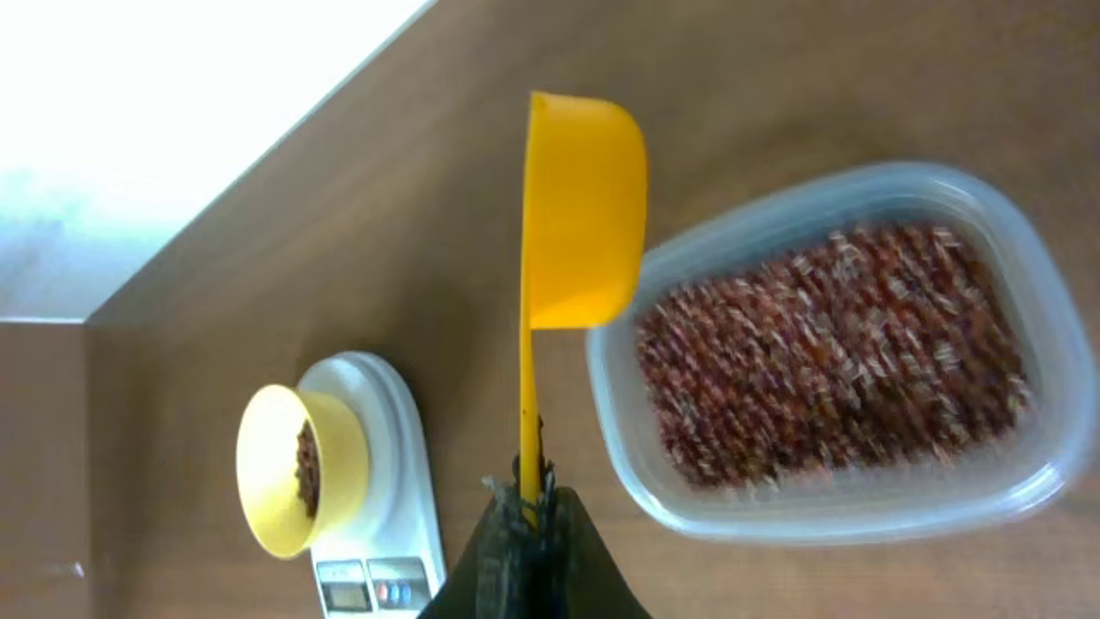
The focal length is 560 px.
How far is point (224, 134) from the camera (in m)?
0.565
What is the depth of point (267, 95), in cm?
52.0
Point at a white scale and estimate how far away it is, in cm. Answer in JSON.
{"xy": [380, 569], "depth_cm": 41.7}
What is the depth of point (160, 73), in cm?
46.8
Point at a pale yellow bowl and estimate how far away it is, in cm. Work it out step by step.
Position in the image: (346, 489)
Endpoints: (302, 391), (302, 549)
Span in the image = 549 − 391 = 158 px
Actual span ≈ 11.6 cm
Depth = focal length × actual span / span in the image = 560 × 11.6 / 158 = 41.1 cm
